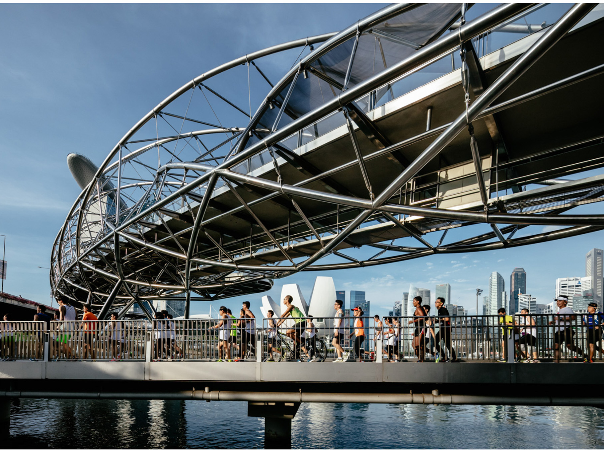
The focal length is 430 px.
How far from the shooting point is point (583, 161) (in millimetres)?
12381

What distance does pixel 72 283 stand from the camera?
4594 cm

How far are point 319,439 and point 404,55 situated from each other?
51.4 ft

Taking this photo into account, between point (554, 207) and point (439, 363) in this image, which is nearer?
point (439, 363)

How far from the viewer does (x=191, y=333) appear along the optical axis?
13252 millimetres

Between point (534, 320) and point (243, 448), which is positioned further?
point (243, 448)

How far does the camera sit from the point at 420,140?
1130 cm

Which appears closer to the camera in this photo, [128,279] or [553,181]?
[553,181]

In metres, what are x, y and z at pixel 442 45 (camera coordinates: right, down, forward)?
(3.02, -3.91, 9.39)

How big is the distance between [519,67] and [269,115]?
440 inches

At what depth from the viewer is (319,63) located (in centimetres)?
1352

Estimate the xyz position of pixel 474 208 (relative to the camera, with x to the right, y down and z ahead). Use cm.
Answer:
(610, -63, 1541)

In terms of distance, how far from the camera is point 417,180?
16.3 meters

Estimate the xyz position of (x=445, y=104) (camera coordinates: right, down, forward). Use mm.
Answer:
(3794, -3227, 11540)

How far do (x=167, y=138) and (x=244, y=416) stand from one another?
1844 centimetres

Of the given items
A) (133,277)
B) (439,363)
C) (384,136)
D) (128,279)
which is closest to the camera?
(439,363)

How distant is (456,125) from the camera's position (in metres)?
9.47

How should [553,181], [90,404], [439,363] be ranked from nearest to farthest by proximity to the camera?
[439,363]
[553,181]
[90,404]

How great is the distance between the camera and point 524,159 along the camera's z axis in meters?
12.7

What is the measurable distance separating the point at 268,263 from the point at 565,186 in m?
22.1

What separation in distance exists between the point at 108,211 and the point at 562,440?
47.7m

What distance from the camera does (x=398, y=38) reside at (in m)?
12.1

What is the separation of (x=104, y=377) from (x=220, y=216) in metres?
9.42
